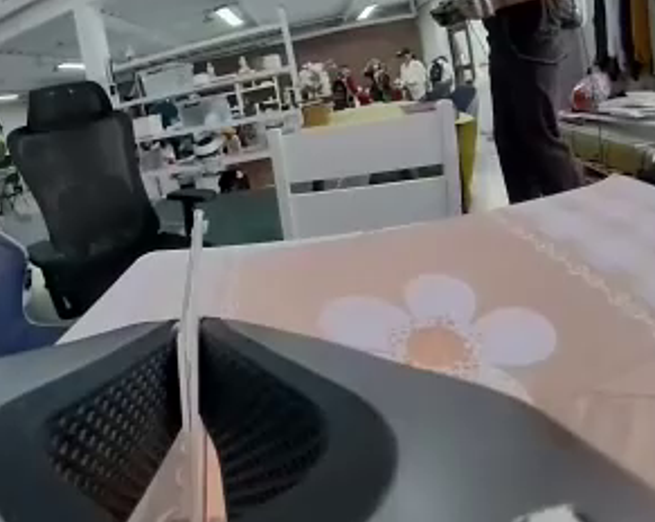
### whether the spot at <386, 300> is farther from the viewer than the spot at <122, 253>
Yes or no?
no

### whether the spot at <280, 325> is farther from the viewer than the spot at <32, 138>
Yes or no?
no

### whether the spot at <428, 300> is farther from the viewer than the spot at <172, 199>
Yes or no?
no

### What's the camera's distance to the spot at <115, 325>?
12.0 inches

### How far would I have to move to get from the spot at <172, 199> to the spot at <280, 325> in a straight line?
41.5 inches

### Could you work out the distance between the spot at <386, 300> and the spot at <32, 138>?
48.9 inches

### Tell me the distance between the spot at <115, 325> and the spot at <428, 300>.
11.6 inches

